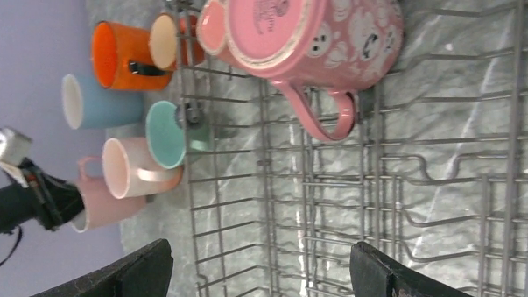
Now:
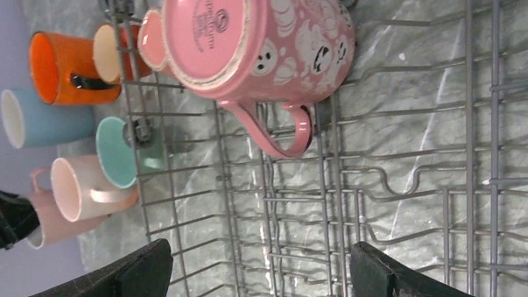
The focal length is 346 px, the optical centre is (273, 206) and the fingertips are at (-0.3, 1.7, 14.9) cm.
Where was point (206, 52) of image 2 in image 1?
[265, 34]
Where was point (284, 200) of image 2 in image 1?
[322, 185]
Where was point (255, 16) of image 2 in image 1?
[315, 0]
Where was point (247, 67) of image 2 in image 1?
[303, 47]
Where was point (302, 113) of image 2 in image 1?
[347, 100]
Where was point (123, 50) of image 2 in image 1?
[181, 36]
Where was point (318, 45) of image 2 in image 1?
[368, 32]
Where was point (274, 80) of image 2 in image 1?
[326, 62]
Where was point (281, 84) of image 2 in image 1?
[331, 68]
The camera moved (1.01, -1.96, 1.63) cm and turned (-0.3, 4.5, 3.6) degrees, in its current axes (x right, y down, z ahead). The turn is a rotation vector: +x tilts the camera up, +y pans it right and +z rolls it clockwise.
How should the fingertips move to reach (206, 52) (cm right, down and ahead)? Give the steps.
In image 1: (265, 34)
Lens distortion: small
Without the rotation = (265, 34) rotated by (0.3, -4.5, -3.6) degrees = (227, 32)
Shift in x = 227 - 206 = 21 px
Pixels from centre = 227 - 273 = -46 px
Depth = (focal length × move right - pixels from centre × move ahead) / shift = (346 × 1.01 - (-46) × 1.63) / 21 = (349.46 - (-74.98)) / 21 = 424.44 / 21 = 20.2 cm
Right of the camera = (x - centre x) × depth / focal length = (206 - 273) × 20.2 / 346 = -3.9 cm
Down from the camera = (y - centre y) × depth / focal length = (52 - 206) × 20.2 / 346 = -9.0 cm
Offset = (right, down, depth) - fingertips = (-3.9, -9.0, 20.2) - (-0.3, 1.7, 14.9) = (-3.6, -10.7, 5.3) cm
Between the fingers? no
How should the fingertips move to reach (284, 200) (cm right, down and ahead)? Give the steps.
In image 1: (322, 185)
Lens distortion: small
Without the rotation = (322, 185) rotated by (0.3, -4.5, -3.6) degrees = (293, 181)
Shift in y = 181 - 200 = -19 px
Pixels from centre = 181 - 206 = -25 px
Depth = (focal length × move down - pixels from centre × move ahead) / shift = (346 × (-1.96) - (-25) × 1.63) / (-19) = (-678.16 - (-40.75)) / (-19) = -637.41 / (-19) = 33.5 cm
Right of the camera = (x - centre x) × depth / focal length = (284 - 273) × 33.5 / 346 = 1.1 cm
Down from the camera = (y - centre y) × depth / focal length = (200 - 206) × 33.5 / 346 = -0.6 cm
Offset = (right, down, depth) - fingertips = (1.1, -0.6, 33.5) - (-0.3, 1.7, 14.9) = (1.4, -2.3, 18.6) cm
Between the fingers? no
